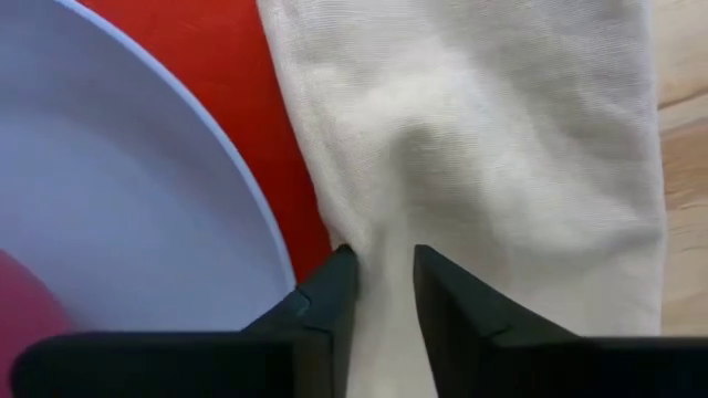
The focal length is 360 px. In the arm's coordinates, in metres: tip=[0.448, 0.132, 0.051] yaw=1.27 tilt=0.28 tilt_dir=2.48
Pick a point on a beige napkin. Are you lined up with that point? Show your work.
Beige napkin: pixel (486, 155)
Going straight down, the gripper lands at: (384, 257)
Offset right in the picture ≈ 0.036 m
Offset up in the picture ≈ 0.034 m
Picture right, in the arm's axes = (cos(yaw), sin(yaw)) = (cos(1.27), sin(1.27)) = (0.296, 0.955)
Picture up, in the arm's axes = (-sin(yaw), cos(yaw)) = (-0.955, 0.296)
Move = offset right · picture right + offset up · picture up = 0.036 · (0.296, 0.955) + 0.034 · (-0.955, 0.296) = (-0.022, 0.044) m
Goal = tip + move = (0.448, 0.132) + (-0.022, 0.044) = (0.426, 0.176) m
Length of the move = √((-0.022)² + 0.044²) = 0.049 m
Lined up (within 0.02 m)? 0.049 ≥ 0.02, so no
